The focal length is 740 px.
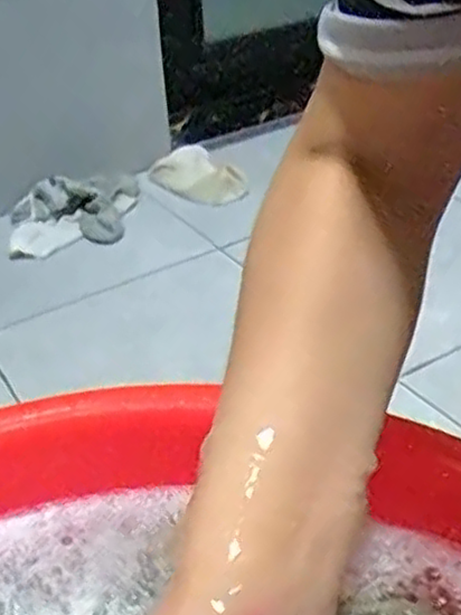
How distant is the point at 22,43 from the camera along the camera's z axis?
1043 millimetres

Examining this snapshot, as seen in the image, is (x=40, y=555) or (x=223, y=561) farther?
(x=40, y=555)

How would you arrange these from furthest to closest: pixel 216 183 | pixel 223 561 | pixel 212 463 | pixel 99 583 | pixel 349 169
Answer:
pixel 216 183 > pixel 99 583 > pixel 349 169 > pixel 212 463 > pixel 223 561

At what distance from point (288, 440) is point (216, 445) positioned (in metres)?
0.028

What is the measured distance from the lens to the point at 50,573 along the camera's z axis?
1.242 feet

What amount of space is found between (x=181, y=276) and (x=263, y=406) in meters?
0.556

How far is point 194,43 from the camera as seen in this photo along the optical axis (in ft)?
3.657

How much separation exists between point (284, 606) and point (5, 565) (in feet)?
0.650

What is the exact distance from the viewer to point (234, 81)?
123.1 centimetres

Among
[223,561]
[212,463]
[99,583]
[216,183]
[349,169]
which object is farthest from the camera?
[216,183]

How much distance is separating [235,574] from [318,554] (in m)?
0.034

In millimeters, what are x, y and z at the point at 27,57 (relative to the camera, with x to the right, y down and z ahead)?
(-291, -355, 1066)

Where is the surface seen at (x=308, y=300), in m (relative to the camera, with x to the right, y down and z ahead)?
(0.030, -0.002, 0.296)

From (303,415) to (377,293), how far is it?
62 mm

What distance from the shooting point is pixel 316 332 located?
0.291m

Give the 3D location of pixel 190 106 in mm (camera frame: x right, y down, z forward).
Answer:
(-63, -308, 1168)

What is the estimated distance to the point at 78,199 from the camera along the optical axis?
0.946 m

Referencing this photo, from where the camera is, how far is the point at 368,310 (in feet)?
0.987

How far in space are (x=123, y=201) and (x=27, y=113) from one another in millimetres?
278

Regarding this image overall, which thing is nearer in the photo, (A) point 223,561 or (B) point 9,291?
(A) point 223,561

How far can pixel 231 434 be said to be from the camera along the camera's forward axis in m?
0.277

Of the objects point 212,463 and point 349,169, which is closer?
point 212,463

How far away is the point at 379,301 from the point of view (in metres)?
0.303
